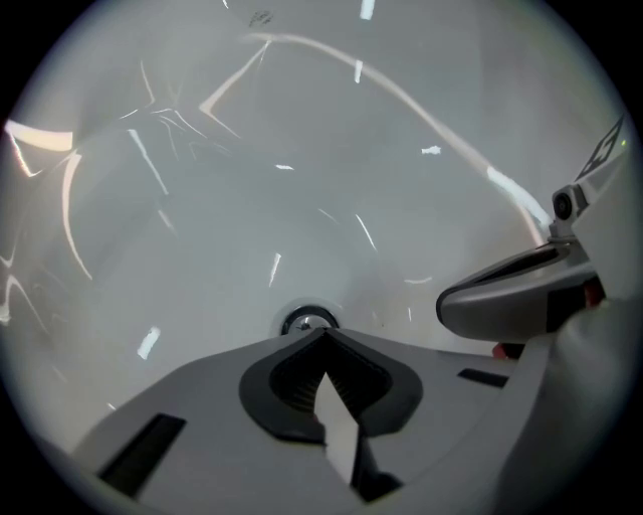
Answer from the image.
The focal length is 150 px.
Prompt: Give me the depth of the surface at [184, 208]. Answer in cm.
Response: 13.8

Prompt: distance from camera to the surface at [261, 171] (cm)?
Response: 17.1

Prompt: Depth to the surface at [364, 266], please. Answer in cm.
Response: 17.7

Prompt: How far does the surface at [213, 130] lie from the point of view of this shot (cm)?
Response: 16.5

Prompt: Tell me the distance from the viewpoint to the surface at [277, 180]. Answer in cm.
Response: 17.3

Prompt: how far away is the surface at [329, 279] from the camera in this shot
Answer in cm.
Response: 17.0

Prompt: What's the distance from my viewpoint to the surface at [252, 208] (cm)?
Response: 16.5

